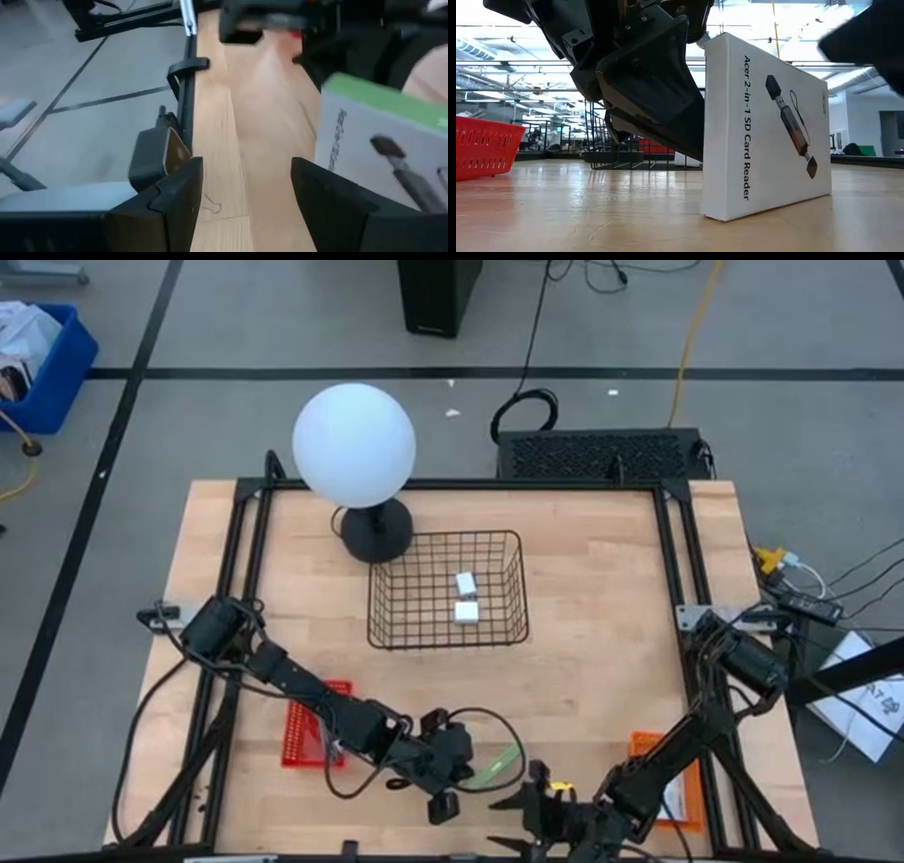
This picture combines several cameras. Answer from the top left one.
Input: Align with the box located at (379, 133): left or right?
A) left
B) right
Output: B) right
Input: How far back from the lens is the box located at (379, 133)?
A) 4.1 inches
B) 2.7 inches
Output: A) 4.1 inches
